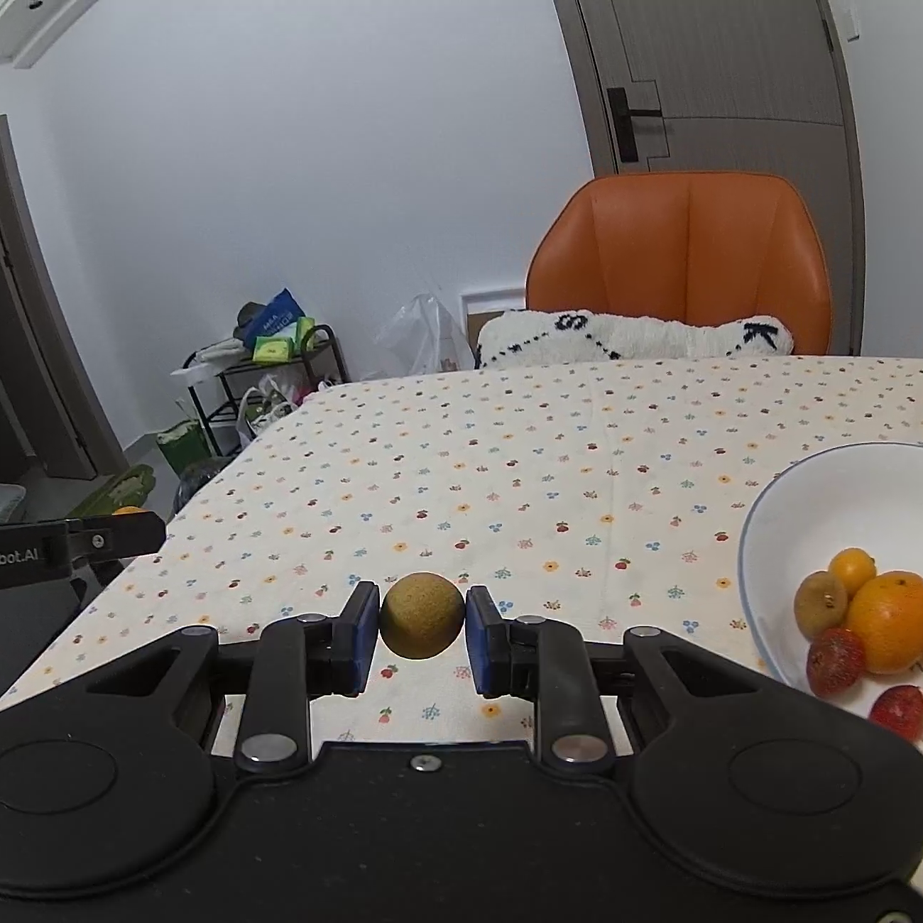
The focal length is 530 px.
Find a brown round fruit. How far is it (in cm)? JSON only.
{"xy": [422, 615], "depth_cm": 12.6}
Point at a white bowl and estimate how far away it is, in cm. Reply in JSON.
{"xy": [766, 519], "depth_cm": 19.7}
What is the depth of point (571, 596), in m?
0.239
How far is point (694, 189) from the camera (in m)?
0.638
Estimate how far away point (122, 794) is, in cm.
4.2
